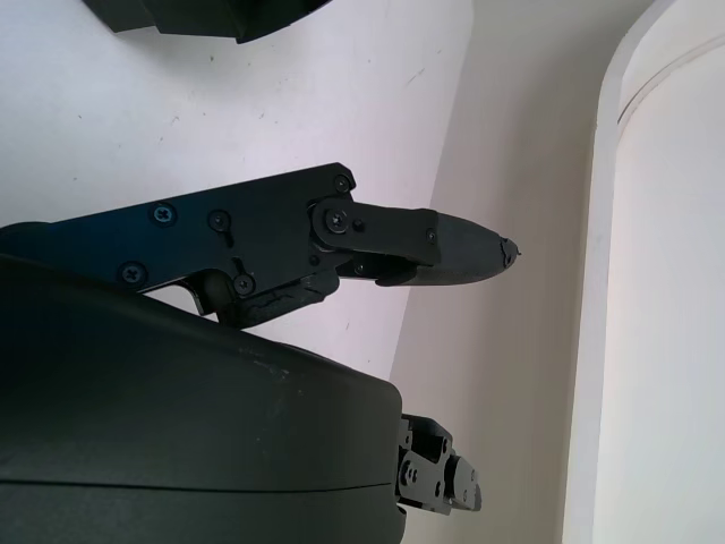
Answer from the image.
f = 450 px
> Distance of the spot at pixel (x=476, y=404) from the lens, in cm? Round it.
Looks like 71 centimeters.
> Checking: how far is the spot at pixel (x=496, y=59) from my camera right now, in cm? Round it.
Looks like 99 centimeters.
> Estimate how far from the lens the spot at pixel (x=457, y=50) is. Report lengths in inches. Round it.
35 inches or so.
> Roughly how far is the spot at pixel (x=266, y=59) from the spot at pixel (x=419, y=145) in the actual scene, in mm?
approx 455 millimeters
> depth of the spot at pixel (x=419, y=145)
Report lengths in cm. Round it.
75 centimeters, roughly.
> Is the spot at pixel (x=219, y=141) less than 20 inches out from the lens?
Yes
